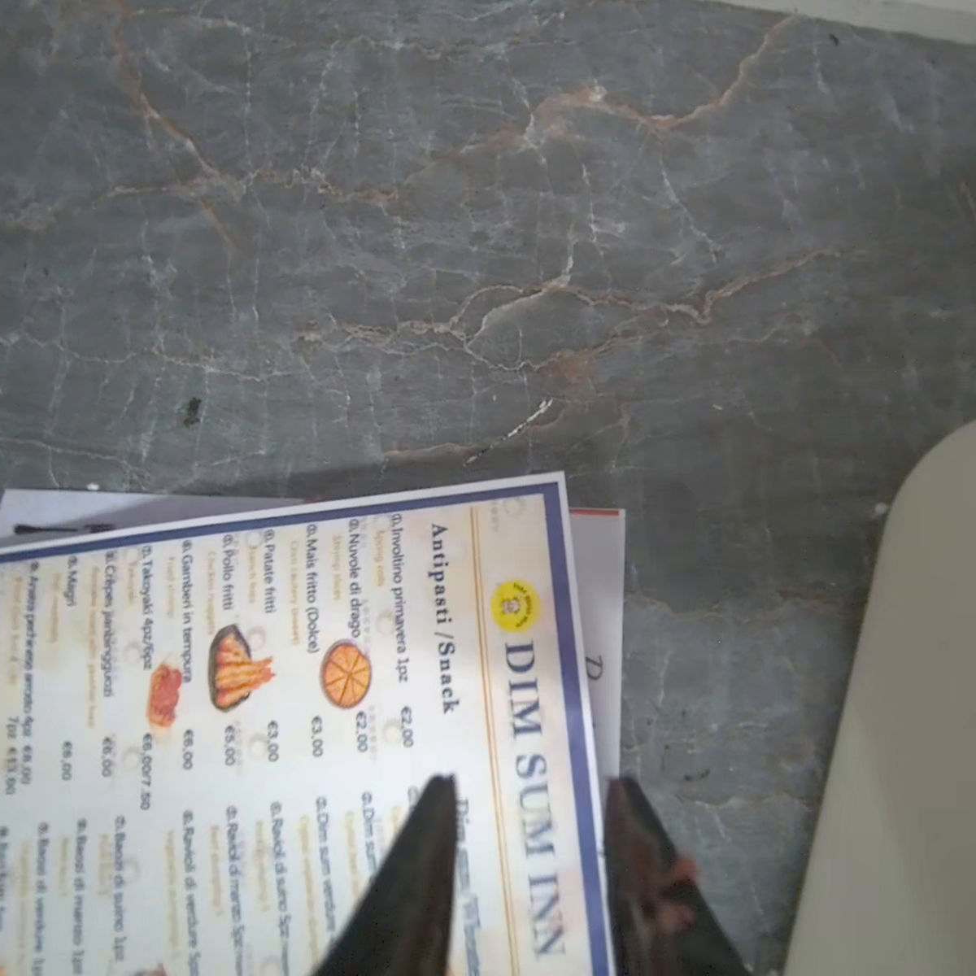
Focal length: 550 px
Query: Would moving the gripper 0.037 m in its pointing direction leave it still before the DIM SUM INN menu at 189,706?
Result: yes
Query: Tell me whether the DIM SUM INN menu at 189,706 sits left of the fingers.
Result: yes
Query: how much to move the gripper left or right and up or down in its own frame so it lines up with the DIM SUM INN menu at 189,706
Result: 0.105 m left / 0.039 m down
